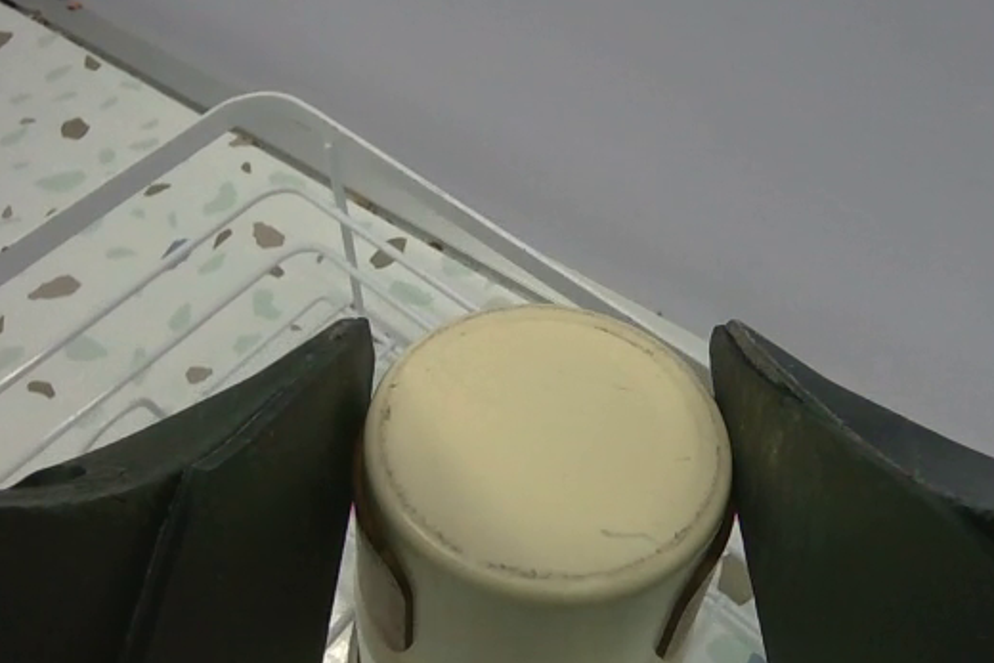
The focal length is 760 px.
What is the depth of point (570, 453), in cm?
11.5
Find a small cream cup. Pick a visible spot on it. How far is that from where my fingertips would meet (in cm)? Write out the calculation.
Where the fingertips would meet: at (541, 341), depth ≈ 14.9 cm
Small cream cup: at (543, 449), depth ≈ 11.4 cm
Ahead = object depth − fingertip depth = 11.4 − 14.9 = -3.5 cm
Right of the fingertips ≈ 0.1 cm
Down from the fingertips ≈ 1.2 cm
Straight-line distance = √(ahead² + right² + down²) = √((-3.5)² + 0.1² + 1.2²) = 3.7 cm
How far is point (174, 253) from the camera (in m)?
0.347
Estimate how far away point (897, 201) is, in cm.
23.0
